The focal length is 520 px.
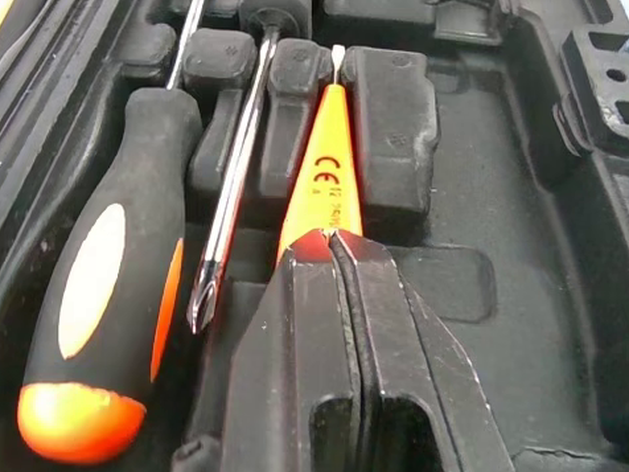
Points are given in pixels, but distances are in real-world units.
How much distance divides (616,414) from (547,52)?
0.312ft

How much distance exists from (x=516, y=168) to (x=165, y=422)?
0.107 meters

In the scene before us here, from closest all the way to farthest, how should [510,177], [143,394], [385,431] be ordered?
[385,431] → [143,394] → [510,177]

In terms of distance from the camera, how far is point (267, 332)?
87 mm

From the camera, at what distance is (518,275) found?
4.88 inches

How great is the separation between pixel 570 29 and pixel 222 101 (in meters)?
0.100

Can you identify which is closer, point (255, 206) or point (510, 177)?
point (255, 206)

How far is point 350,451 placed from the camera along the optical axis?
65 millimetres

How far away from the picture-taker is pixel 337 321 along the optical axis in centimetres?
7.9

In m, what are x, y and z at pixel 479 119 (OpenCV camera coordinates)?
(0.047, -0.033, 0.152)

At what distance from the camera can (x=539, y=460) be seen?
100 millimetres

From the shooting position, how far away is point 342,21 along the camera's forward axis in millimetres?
158

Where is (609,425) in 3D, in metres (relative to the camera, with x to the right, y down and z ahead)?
(0.056, 0.036, 0.103)

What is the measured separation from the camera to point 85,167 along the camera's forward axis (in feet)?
0.366

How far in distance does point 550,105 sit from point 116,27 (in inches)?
4.58

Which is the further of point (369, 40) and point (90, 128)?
point (369, 40)

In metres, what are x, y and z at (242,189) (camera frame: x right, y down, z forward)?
(-0.016, -0.010, 0.115)

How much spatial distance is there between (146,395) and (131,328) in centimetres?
1.2

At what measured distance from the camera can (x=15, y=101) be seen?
0.113m

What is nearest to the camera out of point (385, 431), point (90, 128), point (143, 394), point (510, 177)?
point (385, 431)

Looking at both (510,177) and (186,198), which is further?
(510,177)

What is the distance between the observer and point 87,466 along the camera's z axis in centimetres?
9.0

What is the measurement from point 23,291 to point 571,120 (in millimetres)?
130
